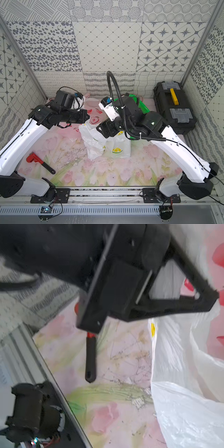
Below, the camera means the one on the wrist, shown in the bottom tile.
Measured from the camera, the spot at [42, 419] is 0.50 m away.
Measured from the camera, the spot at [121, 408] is 0.51 m away.
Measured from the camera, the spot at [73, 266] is 0.15 m away.
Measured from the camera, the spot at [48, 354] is 0.67 m away.
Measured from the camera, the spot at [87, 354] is 0.60 m away.
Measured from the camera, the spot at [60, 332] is 0.69 m away.
